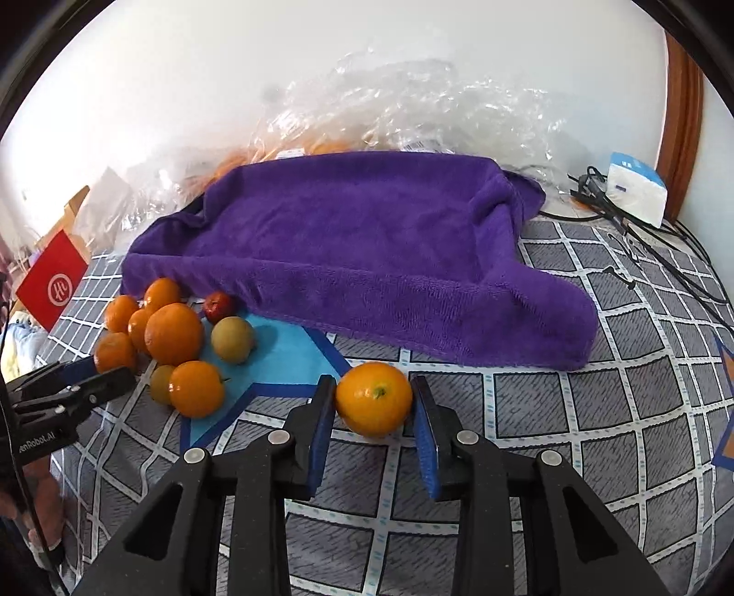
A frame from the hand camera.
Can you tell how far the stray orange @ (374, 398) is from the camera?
100mm.
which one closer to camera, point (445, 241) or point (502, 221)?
Point (502, 221).
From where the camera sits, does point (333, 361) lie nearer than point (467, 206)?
Yes.
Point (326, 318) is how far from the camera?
154mm.
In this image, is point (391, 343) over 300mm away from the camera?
No.
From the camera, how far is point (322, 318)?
155mm.
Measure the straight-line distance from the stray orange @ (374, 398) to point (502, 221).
136mm.
